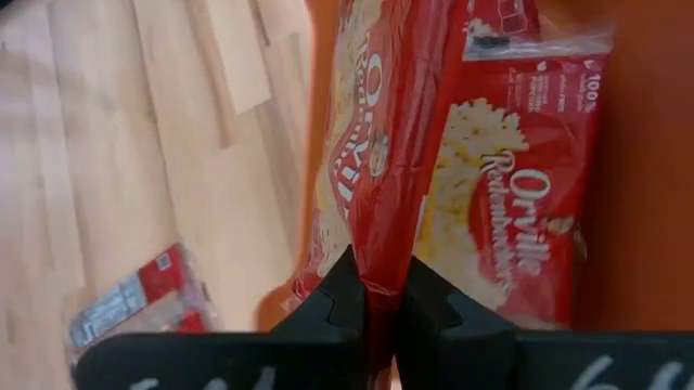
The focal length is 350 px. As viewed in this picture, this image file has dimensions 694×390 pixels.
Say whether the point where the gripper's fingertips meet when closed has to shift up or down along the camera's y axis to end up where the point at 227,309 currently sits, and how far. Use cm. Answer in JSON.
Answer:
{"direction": "down", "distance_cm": 8.4}

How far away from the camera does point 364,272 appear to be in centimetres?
8.1

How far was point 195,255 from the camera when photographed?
0.34m

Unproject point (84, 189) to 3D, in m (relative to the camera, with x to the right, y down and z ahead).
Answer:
(-0.305, -0.010, 0.408)

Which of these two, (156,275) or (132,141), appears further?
(132,141)

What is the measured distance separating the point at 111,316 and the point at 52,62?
34.5 cm

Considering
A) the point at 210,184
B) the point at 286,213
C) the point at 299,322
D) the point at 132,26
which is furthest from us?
the point at 132,26

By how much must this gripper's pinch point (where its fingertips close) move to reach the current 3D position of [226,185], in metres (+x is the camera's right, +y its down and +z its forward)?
(-0.124, -0.030, 0.228)

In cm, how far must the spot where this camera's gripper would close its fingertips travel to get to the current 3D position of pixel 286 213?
21.1

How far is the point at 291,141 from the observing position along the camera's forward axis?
1.041 ft

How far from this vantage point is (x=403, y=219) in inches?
2.94

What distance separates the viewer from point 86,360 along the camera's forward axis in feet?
0.12

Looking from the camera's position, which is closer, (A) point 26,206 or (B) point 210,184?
(B) point 210,184

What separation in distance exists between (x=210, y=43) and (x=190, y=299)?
10.24 inches

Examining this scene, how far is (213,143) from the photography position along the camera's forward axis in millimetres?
348

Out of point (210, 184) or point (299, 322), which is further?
point (210, 184)

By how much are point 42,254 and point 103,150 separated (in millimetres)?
152

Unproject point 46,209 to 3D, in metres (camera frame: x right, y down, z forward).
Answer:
(-0.367, 0.015, 0.429)

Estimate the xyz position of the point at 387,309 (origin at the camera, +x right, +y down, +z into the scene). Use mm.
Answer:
(10, 25, 80)

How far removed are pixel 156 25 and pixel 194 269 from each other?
280 mm

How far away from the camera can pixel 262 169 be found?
32.4cm

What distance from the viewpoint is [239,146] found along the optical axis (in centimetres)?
33.7

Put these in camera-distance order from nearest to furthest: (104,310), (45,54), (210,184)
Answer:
(210,184) → (104,310) → (45,54)

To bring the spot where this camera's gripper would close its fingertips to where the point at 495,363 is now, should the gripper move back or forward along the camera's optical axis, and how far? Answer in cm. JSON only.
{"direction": "back", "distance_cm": 6.6}

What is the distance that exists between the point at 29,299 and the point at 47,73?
0.29m

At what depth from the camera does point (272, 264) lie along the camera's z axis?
310 mm

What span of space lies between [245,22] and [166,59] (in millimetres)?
105
